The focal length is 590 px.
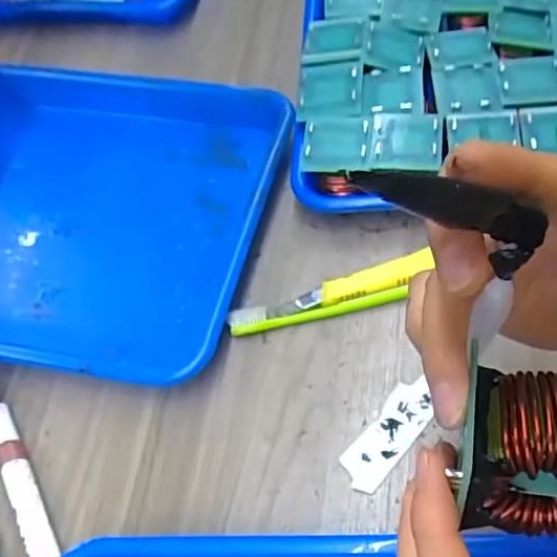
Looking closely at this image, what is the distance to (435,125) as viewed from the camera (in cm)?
39.3

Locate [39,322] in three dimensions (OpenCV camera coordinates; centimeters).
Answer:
(-16.1, 3.3, 43.0)

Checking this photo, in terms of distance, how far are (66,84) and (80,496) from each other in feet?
1.152

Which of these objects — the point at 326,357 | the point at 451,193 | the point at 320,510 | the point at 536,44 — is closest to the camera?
the point at 451,193

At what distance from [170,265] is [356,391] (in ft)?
0.554

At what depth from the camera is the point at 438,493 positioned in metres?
0.138

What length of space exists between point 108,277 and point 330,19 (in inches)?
10.16

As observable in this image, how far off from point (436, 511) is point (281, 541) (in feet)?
0.571

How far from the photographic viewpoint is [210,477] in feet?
1.135

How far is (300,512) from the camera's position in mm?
323

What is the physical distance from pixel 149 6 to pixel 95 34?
3.26 inches

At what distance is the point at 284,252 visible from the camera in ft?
1.405

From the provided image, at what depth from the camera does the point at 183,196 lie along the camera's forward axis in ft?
1.553

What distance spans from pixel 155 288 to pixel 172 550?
0.188 meters

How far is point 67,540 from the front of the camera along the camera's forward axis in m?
0.339

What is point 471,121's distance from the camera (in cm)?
39.2

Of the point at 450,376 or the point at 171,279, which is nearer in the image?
the point at 450,376

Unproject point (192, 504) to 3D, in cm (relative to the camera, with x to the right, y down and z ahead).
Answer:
(-5.0, 13.2, 33.9)

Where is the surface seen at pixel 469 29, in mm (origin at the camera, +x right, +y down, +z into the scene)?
(145, -185, 451)

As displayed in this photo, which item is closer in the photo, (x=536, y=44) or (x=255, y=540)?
(x=255, y=540)

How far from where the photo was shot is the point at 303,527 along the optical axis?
319mm

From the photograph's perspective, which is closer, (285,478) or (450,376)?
(450,376)

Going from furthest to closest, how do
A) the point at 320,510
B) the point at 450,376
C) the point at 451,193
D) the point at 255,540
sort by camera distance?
the point at 320,510, the point at 255,540, the point at 450,376, the point at 451,193
